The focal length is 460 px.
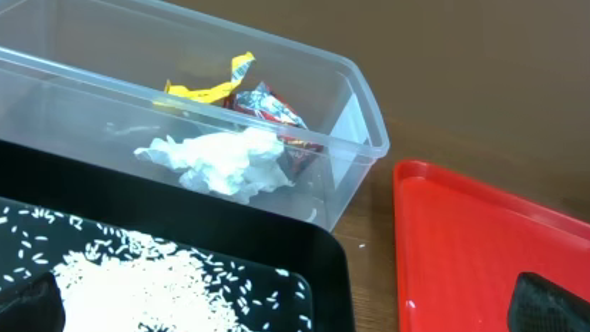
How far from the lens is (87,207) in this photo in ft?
1.05

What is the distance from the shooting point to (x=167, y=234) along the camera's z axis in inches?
12.97

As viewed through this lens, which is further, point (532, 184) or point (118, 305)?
point (532, 184)

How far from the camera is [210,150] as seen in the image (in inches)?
12.94

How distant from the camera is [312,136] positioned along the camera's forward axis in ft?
1.05

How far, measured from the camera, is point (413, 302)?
36.2 centimetres

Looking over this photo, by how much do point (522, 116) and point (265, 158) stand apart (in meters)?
0.48

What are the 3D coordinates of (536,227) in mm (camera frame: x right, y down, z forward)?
(272, 69, 527)

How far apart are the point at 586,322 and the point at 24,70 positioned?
0.31m

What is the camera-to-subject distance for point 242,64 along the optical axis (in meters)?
0.44

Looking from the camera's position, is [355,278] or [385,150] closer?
[385,150]

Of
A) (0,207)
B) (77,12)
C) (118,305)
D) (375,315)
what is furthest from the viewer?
(77,12)

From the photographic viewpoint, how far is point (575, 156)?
698 mm

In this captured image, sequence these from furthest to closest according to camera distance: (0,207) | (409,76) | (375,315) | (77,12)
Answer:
(409,76) > (77,12) > (375,315) > (0,207)

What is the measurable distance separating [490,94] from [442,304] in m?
0.37

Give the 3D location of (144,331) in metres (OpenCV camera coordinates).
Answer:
(-0.086, 0.094, 0.269)

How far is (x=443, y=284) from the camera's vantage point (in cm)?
39.1

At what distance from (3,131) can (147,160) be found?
3.97 inches

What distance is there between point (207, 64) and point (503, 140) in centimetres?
45.4

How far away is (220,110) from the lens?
0.31 m

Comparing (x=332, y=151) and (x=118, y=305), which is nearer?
(x=118, y=305)

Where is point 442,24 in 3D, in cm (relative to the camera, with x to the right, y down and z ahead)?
(18.8, -18.0, 58.0)

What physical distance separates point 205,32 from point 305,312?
0.28m
